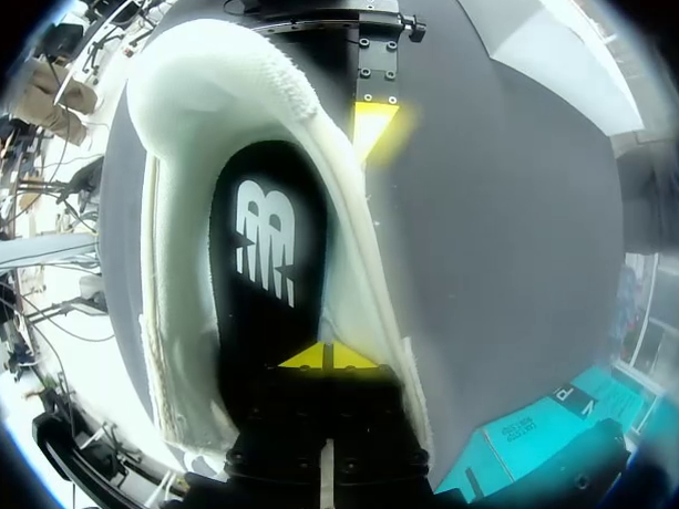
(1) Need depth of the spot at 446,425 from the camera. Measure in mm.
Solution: It's 166 millimetres away.
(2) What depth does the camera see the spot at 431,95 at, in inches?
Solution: Estimated at 5.3 inches.
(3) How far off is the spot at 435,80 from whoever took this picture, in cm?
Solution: Roughly 13.3 centimetres from the viewpoint.
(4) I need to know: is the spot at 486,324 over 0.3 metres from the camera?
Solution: no
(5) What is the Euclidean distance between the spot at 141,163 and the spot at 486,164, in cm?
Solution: My estimate is 27.9 centimetres.
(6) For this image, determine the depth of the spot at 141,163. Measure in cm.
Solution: Approximately 13.4 centimetres.
